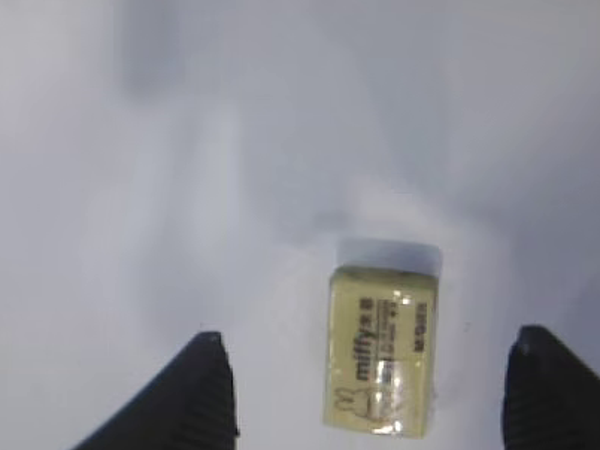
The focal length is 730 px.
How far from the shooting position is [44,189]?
0.174 m

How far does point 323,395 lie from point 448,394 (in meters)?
0.028

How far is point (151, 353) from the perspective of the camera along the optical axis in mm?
177

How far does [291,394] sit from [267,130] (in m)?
0.060

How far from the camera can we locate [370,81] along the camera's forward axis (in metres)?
0.148

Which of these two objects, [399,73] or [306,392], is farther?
[306,392]

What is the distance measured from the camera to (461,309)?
154 millimetres

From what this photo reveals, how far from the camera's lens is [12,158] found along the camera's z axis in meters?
0.174

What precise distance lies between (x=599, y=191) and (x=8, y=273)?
13.5cm

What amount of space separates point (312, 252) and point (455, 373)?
0.041 meters

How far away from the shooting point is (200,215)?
0.165 m

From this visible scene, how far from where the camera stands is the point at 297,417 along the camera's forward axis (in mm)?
170

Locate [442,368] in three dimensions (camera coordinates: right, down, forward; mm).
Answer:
(31, 31, 158)

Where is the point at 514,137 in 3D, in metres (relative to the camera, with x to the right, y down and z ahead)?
(0.043, -0.017, 0.143)

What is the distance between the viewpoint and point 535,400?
0.319 feet

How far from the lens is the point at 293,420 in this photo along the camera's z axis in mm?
171

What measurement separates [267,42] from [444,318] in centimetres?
6.9

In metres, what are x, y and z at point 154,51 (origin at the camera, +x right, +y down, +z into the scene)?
(-0.031, -0.037, 0.159)

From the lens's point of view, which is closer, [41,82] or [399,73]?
[399,73]
